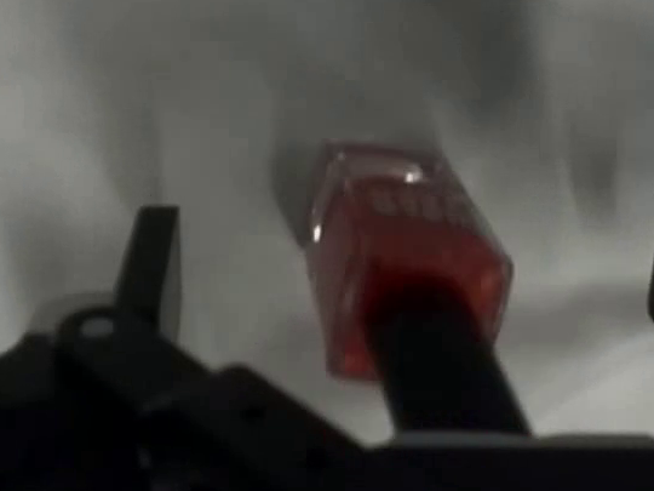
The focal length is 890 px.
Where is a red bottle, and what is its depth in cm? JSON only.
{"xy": [401, 234], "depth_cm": 14.4}
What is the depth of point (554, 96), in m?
0.17
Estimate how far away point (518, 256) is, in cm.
18.5
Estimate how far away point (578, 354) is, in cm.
19.3
